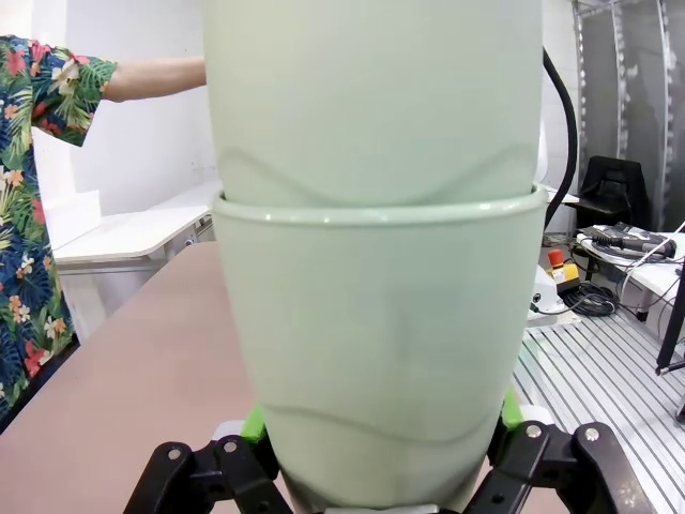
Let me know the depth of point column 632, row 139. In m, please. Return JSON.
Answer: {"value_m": 2.48}
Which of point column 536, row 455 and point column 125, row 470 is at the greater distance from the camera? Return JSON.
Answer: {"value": "point column 125, row 470"}
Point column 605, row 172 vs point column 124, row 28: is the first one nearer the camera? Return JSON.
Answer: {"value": false}
